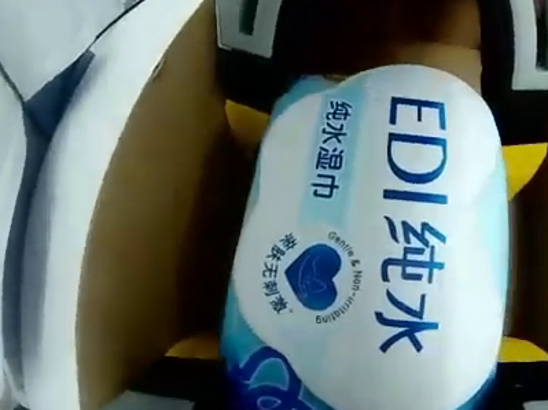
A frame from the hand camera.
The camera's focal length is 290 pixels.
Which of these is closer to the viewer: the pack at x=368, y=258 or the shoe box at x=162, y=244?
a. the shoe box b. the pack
b
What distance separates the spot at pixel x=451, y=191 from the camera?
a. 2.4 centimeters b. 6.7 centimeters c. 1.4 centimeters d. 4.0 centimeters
b
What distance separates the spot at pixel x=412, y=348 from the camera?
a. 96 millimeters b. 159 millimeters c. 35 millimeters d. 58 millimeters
d
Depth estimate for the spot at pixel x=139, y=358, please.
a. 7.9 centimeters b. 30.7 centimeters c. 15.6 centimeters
a
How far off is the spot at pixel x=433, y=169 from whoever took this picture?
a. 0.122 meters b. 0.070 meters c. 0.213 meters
b
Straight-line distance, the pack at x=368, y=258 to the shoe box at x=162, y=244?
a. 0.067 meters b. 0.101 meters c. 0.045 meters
a
